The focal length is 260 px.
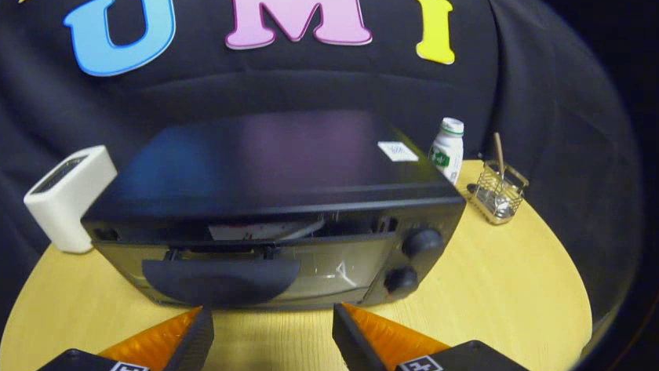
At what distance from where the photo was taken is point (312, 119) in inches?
13.01

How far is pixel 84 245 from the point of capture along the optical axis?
289mm

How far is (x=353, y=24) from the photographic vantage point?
1.864 feet

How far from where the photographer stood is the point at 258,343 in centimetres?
23.0

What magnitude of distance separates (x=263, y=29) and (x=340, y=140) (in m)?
0.49

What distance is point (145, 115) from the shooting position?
0.53 meters

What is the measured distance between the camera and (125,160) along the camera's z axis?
0.57 meters

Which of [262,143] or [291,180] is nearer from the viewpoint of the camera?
[291,180]

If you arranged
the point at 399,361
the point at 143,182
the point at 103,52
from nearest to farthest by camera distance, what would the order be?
the point at 399,361 < the point at 143,182 < the point at 103,52

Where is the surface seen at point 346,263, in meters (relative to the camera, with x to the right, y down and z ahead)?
(0.016, 0.072, 0.203)

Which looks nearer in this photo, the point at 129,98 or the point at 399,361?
the point at 399,361

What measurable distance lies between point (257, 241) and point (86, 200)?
39.6cm

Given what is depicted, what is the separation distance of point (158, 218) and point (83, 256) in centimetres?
34.8

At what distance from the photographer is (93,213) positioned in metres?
0.15

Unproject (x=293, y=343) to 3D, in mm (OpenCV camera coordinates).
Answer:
(-31, 201, 234)

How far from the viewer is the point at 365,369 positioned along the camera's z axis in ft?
0.27

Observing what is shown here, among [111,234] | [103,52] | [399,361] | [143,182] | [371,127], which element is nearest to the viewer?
[399,361]

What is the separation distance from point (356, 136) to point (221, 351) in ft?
1.05

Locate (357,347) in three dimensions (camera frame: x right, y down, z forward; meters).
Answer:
(0.018, 0.084, 0.096)

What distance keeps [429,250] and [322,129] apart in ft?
0.62

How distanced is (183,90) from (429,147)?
0.80 metres

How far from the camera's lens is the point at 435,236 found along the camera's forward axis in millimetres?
199

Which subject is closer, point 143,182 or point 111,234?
point 111,234
